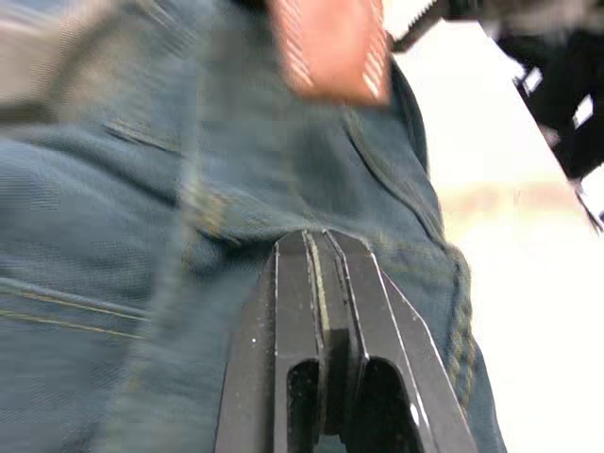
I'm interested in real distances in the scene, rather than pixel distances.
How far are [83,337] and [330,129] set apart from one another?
0.125 m

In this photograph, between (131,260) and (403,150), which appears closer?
(131,260)

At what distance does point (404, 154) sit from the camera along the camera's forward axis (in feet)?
0.627

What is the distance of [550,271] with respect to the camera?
0.189 m

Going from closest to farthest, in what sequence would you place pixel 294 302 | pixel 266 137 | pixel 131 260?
pixel 294 302
pixel 131 260
pixel 266 137

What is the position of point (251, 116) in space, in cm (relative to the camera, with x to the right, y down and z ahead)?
(-2.2, -4.9, 16.5)

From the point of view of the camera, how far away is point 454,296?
0.137m

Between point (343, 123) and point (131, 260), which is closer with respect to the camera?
point (131, 260)

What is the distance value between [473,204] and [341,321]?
0.586 ft

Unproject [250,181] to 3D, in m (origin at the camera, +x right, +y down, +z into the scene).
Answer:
(-0.019, -0.017, 0.141)

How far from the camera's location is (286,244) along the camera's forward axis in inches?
2.79

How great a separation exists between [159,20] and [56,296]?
0.155 m

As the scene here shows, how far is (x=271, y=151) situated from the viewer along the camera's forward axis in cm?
15.6

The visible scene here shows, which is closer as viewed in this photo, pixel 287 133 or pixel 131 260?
pixel 131 260

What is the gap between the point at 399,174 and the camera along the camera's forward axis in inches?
6.61

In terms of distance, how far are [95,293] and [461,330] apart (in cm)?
13.4

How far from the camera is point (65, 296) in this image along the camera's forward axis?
3.99 inches

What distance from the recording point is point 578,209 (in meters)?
0.224

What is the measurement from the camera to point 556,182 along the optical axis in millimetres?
237

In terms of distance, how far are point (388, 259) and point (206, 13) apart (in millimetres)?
154

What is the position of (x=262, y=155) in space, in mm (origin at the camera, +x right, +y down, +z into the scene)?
(-16, -29, 153)

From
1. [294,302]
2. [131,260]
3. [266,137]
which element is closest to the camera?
[294,302]

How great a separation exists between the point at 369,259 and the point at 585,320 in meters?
0.165
